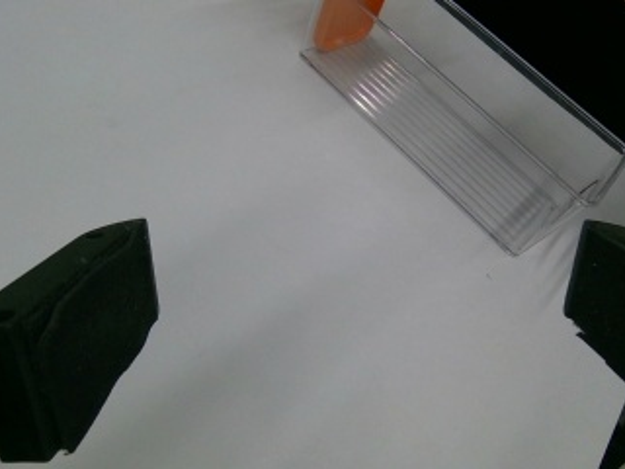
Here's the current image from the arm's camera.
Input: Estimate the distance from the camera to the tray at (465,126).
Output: It's about 15.2 inches away.
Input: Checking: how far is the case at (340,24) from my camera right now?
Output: About 14.2 inches.
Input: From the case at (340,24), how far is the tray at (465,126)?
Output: The distance is about 5.7 inches.
